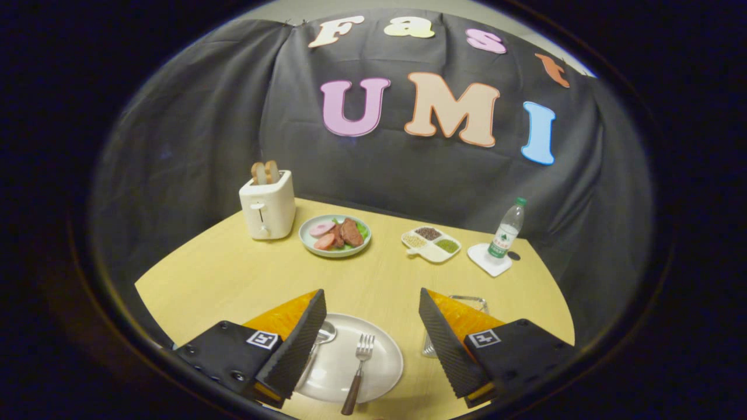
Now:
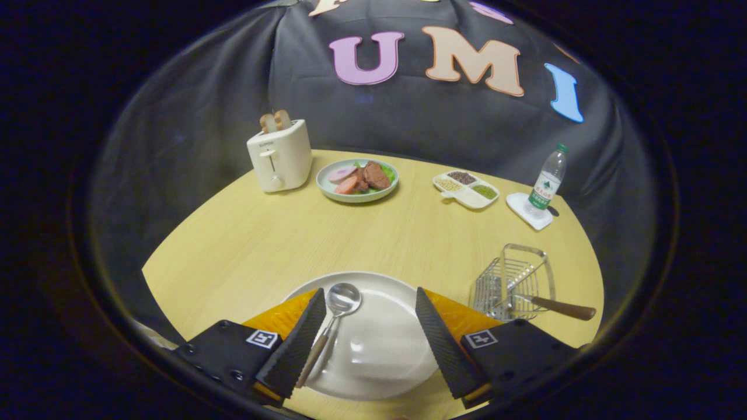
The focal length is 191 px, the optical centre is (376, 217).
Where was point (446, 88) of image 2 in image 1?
[422, 142]
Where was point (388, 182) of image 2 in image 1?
[361, 240]
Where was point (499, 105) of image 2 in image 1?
[469, 158]
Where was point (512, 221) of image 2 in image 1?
[470, 270]
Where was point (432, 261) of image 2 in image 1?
[394, 309]
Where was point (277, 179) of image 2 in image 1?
[264, 229]
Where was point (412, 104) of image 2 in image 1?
[389, 161]
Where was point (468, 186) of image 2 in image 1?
[432, 242]
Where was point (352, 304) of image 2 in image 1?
[329, 336]
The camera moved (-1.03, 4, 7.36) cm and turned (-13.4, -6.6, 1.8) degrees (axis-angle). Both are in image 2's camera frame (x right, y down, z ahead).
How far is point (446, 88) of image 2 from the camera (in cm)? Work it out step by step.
Same point in image 1: (422, 142)
Lens distortion: too large to triangulate
Depth ≈ 43.0 cm
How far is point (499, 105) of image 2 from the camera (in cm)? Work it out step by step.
Same point in image 1: (469, 158)
Lens distortion: too large to triangulate
Depth ≈ 39.8 cm
